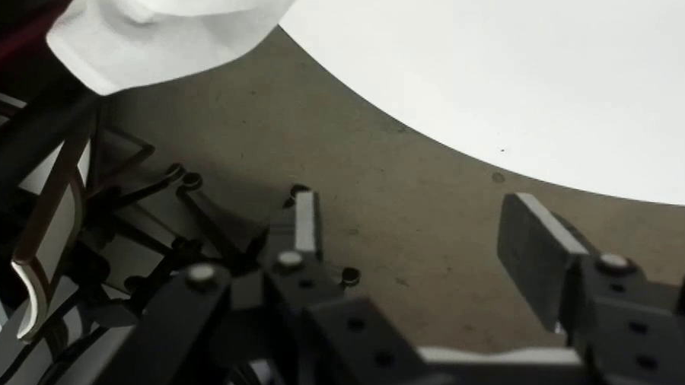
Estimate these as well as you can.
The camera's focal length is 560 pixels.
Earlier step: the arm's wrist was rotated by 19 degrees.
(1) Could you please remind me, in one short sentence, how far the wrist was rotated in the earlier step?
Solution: The wrist was rotated by 19 degrees.
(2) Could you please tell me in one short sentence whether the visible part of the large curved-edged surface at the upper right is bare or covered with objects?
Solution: The visible part of that surface is essentially bare.
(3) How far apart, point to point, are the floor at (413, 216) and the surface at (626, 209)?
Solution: Approx. 61 cm
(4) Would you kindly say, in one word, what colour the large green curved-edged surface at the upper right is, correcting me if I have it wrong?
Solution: White
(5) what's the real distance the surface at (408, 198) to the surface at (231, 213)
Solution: Approx. 73 cm
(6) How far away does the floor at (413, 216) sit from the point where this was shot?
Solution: Approx. 186 cm
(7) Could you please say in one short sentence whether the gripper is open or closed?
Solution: The gripper is open.
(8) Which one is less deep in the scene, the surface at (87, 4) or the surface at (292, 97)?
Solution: The surface at (87, 4)
